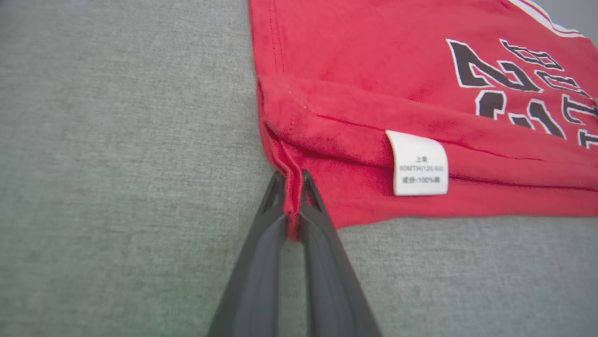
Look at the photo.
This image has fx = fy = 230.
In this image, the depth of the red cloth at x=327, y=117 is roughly 114 millimeters.
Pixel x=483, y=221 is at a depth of 116 millimeters.
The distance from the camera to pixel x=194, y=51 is 127 millimeters.
